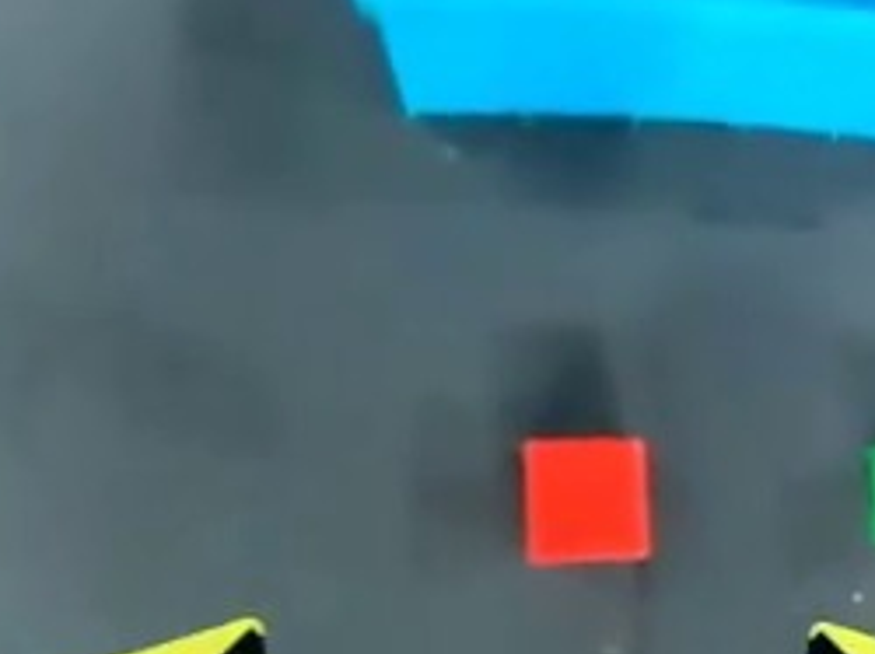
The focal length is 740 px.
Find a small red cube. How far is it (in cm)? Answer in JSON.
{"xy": [586, 484], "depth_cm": 18.0}
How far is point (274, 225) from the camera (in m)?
0.218
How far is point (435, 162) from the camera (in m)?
0.224
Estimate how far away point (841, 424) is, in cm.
21.4
